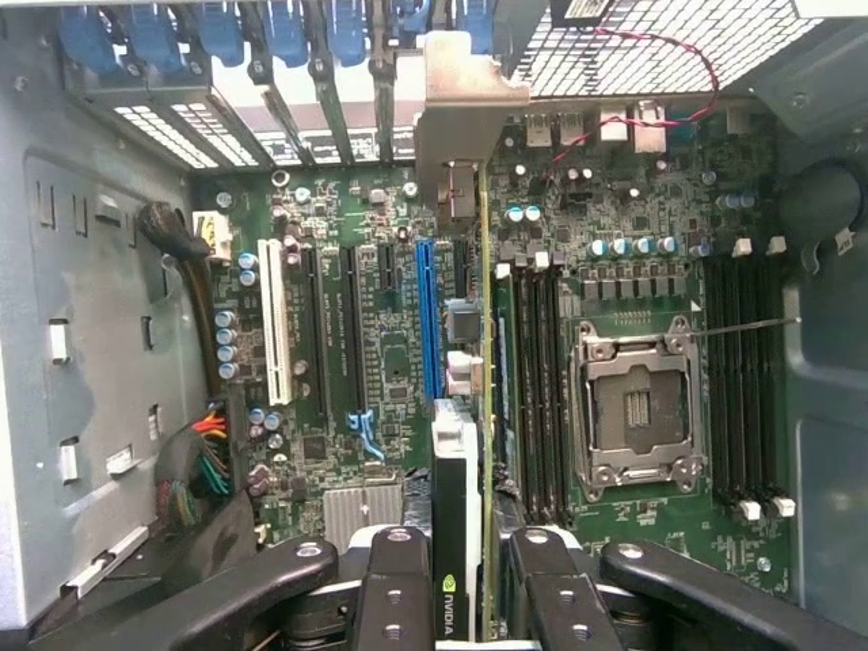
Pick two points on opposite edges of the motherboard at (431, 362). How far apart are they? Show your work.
Actual span ≈ 31.5 cm
Endpoints: (222, 370), (781, 350)
Span in pixels = sqrt((781 - 222)^2 + (370 - 350)^2) = 559 px
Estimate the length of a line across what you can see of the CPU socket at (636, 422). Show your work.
Actual span ≈ 8.2 cm
Endpoints: (632, 336), (640, 481)
Span in pixels = sqrt((640 - 632)^2 + (481 - 336)^2) = 145 px
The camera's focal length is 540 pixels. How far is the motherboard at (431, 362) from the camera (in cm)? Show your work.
Depth = focal length * actual span / span in pixels = 540 * 31.5 / 559 = 30.4 cm
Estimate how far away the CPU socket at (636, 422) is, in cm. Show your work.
Depth = focal length * actual span / span in pixels = 540 * 8.2 / 145 = 30.5 cm
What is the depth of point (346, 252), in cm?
28.6
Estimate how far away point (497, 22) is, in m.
0.179
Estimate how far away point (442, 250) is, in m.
0.292
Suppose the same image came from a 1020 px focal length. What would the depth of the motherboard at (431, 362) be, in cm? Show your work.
Depth = focal length * actual span / span in pixels = 1020 * 31.5 / 559 = 57.5 cm
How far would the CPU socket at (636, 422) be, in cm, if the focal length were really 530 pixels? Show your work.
Depth = focal length * actual span / span in pixels = 530 * 8.2 / 145 = 30.0 cm
